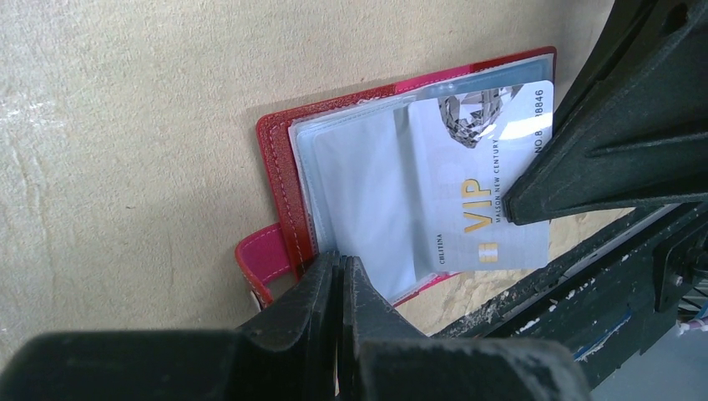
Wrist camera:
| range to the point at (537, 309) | 248mm |
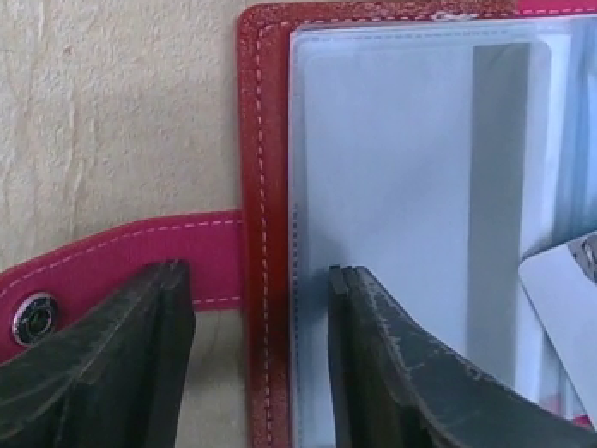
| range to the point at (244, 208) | 150mm |
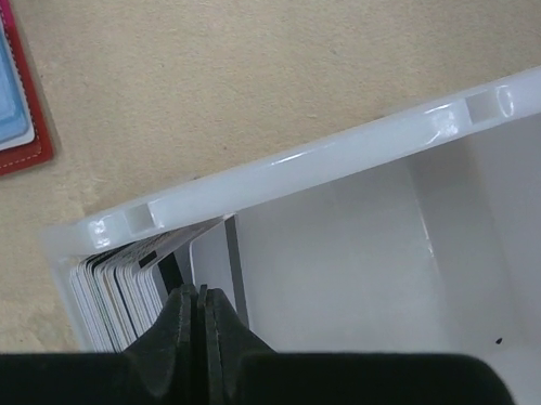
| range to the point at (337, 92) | 195mm |
